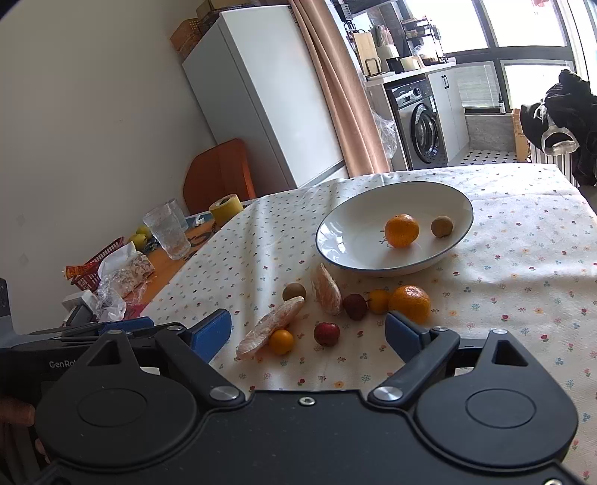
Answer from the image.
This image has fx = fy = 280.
Starting from the centre of the picture, which direction leads away from the large orange located at column 411, row 300, left or right? Answer in JSON.
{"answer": "left"}
Which way should the red basket located at column 90, row 282 slide to get closer to the centre of the photo, right or left? Answer in JSON.
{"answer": "right"}
Assuming grippers parked at each side edge of the image and the closer one picks things up, will the right gripper pick up the large orange located at column 411, row 300? Answer in JSON.
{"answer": "yes"}
